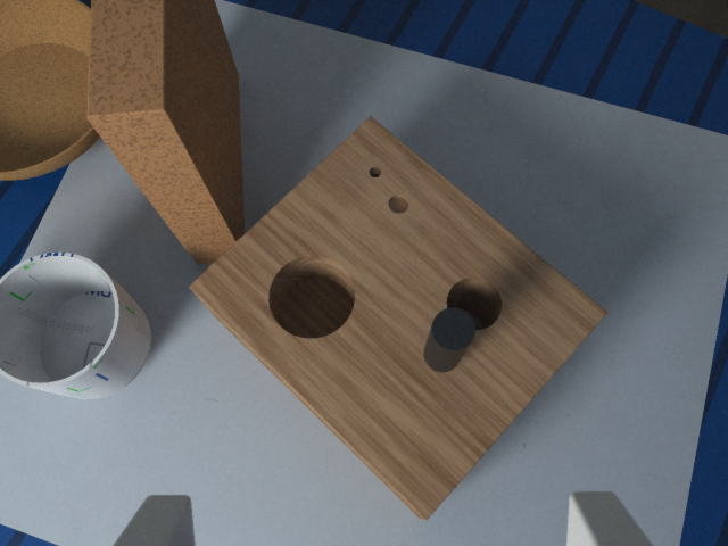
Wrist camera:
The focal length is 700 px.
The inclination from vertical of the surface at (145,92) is 90 deg.
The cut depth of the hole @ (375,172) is 0.4 inches.
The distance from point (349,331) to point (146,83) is 6.5 inches.
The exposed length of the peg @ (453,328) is 2.3 inches.
